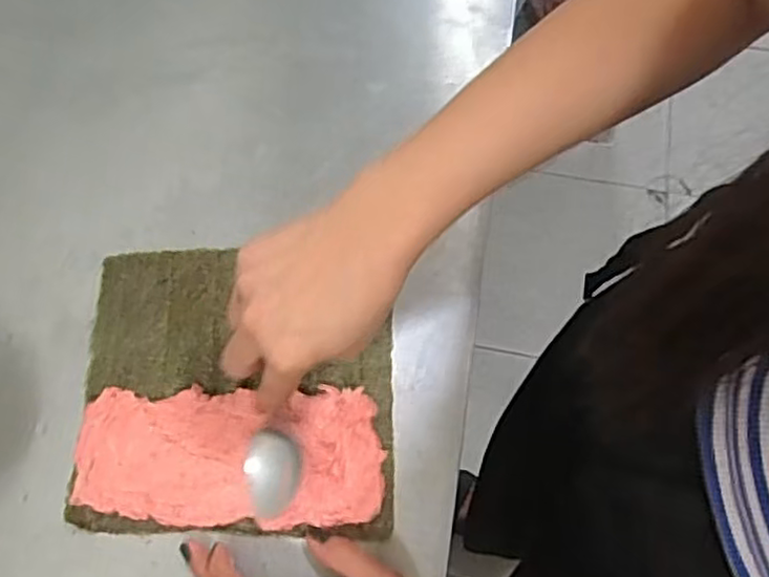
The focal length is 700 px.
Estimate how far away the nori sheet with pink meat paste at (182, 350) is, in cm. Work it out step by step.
Endpoints: (84, 393), (392, 393)
Physical span ≈ 19.9 cm
Span in the image = 392 - 84 = 308 px
Distance from the camera = focal length * physical span / span in the image = 700 * 19.9 / 308 = 45.2 cm
